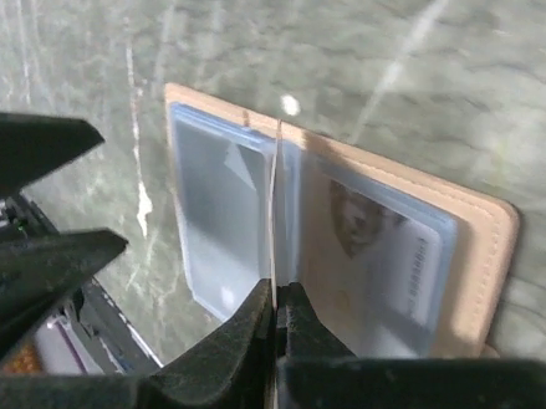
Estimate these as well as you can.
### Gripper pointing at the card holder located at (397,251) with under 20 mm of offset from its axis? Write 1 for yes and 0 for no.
0

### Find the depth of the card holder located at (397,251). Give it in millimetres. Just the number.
140

